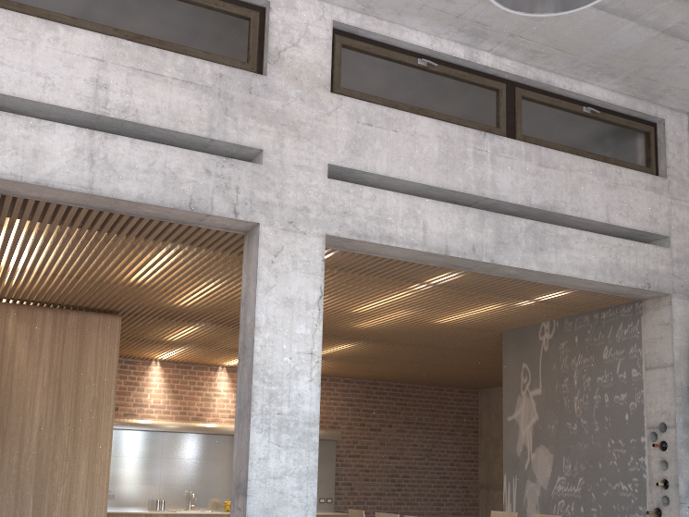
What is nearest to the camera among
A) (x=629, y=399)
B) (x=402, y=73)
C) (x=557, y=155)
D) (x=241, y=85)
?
(x=241, y=85)

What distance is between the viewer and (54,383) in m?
8.67

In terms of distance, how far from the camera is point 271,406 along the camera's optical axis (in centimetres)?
561

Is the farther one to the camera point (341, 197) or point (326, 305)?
point (326, 305)

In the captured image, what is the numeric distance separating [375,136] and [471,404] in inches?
407

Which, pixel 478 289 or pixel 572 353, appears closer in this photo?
pixel 478 289

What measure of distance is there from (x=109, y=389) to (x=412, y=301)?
3.51 meters

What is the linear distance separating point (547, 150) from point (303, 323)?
2917 millimetres

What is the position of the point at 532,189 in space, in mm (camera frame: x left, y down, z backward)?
(-1625, -591, -7146)

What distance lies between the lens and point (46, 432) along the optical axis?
28.0 feet

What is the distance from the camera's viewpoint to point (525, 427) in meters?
9.17

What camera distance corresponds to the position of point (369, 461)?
14.6 m

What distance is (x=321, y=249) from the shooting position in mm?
6075

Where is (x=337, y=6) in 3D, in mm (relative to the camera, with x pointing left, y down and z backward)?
(60, -1974, -6630)

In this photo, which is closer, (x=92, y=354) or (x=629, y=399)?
(x=629, y=399)

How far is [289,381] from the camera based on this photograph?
572 cm

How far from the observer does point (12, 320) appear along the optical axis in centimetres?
864

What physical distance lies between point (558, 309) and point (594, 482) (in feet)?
5.93

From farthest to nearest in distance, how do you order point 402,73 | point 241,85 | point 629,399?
point 629,399, point 402,73, point 241,85

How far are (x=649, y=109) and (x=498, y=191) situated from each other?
2137 millimetres

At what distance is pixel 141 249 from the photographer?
667 cm

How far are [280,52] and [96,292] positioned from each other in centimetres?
345

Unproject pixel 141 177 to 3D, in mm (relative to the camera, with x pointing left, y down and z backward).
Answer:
(1376, -546, -5577)
